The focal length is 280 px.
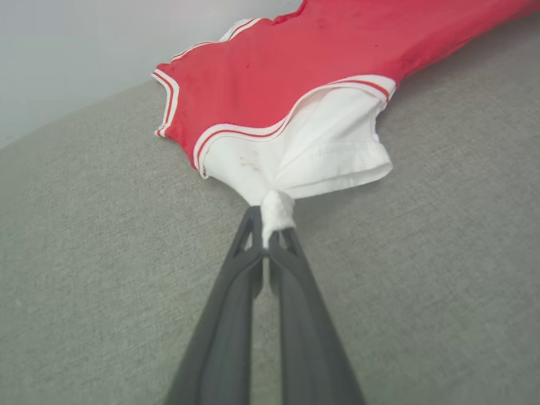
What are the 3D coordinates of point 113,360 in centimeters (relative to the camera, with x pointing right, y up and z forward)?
(-8.7, -8.8, 15.5)

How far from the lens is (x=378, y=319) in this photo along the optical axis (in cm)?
14.1

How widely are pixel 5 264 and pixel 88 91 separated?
377mm

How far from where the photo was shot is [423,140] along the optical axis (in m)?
0.19

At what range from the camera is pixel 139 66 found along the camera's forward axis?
0.48 meters

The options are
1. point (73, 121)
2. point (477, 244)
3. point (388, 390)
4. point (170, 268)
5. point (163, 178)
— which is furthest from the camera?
point (73, 121)

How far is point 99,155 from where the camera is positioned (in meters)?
0.27

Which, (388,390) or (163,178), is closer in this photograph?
(388,390)

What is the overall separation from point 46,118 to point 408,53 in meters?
0.58

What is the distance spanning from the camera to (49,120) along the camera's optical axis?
0.49 metres

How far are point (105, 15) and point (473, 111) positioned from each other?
0.51 meters

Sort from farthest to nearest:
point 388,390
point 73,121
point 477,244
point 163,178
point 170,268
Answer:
point 73,121 > point 163,178 > point 170,268 > point 477,244 > point 388,390

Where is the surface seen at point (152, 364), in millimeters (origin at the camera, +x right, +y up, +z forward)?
(-63, -87, 150)

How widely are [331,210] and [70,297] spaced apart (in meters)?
0.18

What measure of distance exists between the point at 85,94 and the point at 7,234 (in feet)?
1.14

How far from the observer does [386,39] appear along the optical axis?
0.628 feet

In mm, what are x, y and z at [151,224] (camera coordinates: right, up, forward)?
(-85, -16, 201)

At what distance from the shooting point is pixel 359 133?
0.16m

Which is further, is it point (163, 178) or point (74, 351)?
point (163, 178)

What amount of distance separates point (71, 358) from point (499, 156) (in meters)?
0.29

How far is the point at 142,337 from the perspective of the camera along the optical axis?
15.9 centimetres

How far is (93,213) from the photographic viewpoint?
22.1 centimetres

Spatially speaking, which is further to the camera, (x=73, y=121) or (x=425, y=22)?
(x=73, y=121)
